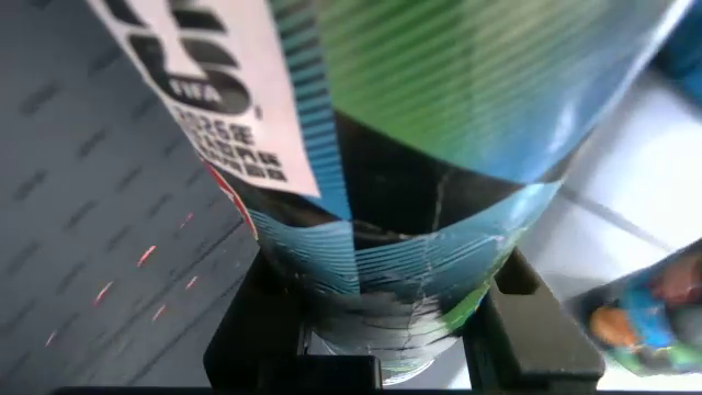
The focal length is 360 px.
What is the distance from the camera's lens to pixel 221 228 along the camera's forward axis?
20.3 centimetres

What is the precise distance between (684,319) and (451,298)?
0.152 metres

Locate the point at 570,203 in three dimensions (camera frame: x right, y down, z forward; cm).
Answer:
(17.3, 0.5, 29.2)

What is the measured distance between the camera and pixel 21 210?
11.8cm

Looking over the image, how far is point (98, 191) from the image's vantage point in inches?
5.31

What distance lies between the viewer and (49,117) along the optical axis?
4.35 inches

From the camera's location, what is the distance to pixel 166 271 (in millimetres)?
186

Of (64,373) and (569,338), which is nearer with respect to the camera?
(569,338)

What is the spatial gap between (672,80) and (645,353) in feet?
0.988

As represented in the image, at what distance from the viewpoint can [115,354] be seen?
0.612 ft

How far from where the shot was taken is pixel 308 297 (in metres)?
0.074

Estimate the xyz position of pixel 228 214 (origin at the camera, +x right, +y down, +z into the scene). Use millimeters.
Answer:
(-71, 9, 202)

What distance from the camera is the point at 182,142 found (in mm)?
154

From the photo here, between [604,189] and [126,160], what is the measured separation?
1.095 feet

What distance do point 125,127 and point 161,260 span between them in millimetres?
76

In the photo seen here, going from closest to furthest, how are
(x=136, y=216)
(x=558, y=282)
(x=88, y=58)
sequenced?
(x=88, y=58) → (x=136, y=216) → (x=558, y=282)

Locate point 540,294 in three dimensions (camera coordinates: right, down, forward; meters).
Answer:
(0.043, 0.022, 0.084)

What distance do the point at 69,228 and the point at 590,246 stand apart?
317mm

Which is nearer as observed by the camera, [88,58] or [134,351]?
[88,58]

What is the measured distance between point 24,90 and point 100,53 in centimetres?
2.3

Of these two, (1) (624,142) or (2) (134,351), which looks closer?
(2) (134,351)

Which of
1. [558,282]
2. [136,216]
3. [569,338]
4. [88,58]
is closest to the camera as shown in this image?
[569,338]

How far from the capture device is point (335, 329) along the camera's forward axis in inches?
3.25
